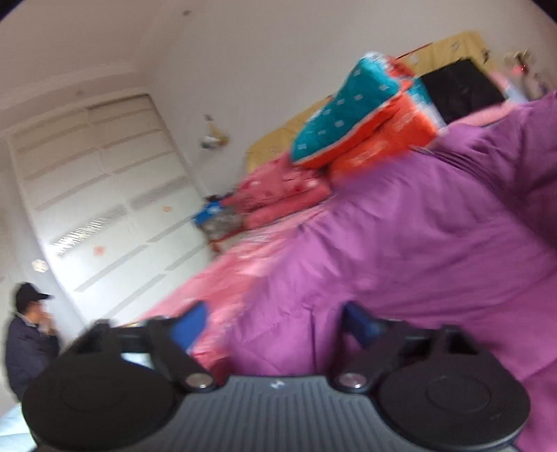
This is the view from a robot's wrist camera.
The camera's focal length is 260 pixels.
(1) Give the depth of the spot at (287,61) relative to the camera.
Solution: The depth is 1.32 m.
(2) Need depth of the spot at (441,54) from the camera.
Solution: It's roughly 0.82 m from the lens.
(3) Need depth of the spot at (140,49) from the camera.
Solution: It's about 1.60 m away.
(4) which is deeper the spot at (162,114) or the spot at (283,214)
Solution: the spot at (162,114)
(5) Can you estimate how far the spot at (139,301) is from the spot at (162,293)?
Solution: They're about 0.21 m apart.
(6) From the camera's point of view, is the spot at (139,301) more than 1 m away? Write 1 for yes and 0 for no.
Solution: 1
